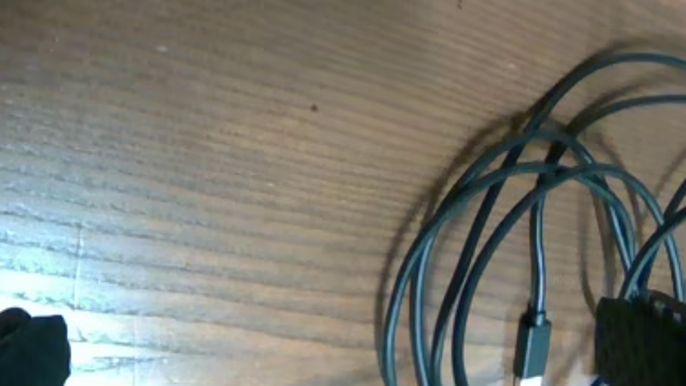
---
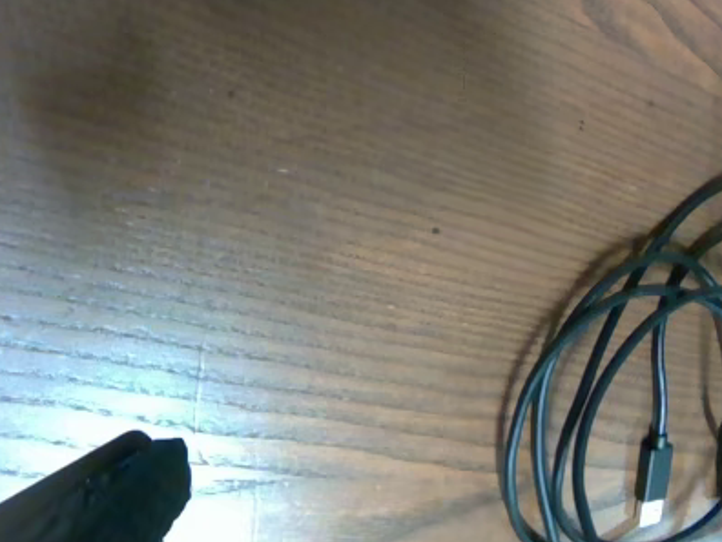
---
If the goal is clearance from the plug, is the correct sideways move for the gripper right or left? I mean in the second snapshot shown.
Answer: left
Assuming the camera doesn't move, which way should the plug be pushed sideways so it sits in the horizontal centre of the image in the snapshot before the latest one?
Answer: left
